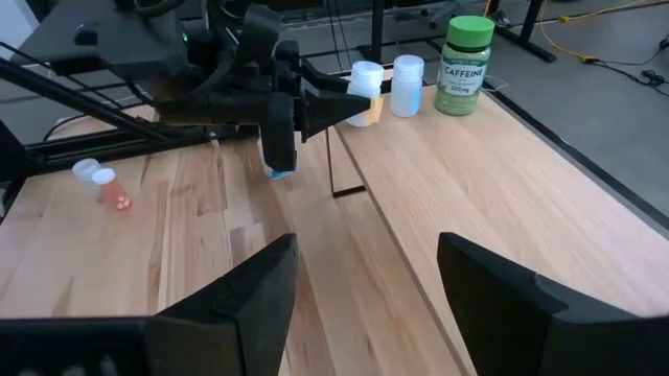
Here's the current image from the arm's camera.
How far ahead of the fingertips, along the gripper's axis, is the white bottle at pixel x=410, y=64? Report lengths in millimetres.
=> Roughly 276 millimetres ahead of the tips.
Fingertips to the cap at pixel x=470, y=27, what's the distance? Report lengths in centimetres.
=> About 30.6 centimetres.
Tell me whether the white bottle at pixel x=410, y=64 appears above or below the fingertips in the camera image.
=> The white bottle at pixel x=410, y=64 appears above the fingertips in the camera image.
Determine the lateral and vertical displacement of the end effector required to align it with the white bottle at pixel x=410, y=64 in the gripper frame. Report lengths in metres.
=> The in-plane displacement from the gripper axis to the white bottle at pixel x=410, y=64 amounts to 0.061 metres to the right and 0.054 metres up.
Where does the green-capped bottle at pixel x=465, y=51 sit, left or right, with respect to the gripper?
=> My answer: right.
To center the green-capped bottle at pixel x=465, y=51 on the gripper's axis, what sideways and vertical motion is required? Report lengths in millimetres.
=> Go 114 millimetres to the right and 66 millimetres up.
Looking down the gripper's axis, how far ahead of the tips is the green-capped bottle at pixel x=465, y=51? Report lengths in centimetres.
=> Close to 26.8 centimetres.
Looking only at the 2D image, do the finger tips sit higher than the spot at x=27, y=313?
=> Yes.
